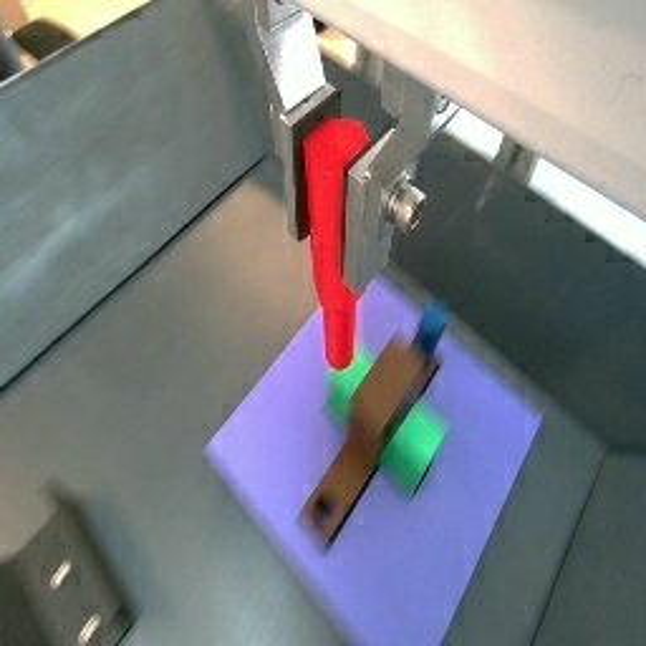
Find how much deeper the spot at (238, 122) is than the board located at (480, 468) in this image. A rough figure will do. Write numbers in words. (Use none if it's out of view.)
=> nine inches
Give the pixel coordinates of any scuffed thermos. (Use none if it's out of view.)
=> none
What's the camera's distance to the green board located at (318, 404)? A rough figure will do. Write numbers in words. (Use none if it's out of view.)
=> none
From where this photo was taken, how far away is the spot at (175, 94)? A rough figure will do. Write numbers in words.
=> twenty-one inches
